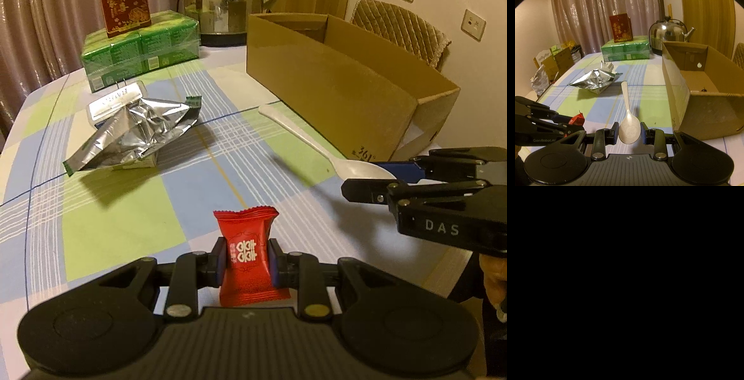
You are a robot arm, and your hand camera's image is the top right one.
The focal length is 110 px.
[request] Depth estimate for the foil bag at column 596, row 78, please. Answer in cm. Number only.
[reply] 34.1
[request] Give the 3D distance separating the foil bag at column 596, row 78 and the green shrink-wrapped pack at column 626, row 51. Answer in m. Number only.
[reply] 0.282
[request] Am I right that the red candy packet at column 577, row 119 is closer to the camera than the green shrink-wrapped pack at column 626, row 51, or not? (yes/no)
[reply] Yes.
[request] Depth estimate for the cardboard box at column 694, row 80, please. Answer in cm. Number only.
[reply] 35.8
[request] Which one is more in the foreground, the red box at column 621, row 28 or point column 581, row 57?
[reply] red box at column 621, row 28
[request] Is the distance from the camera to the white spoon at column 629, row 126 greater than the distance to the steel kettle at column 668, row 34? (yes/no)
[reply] No.
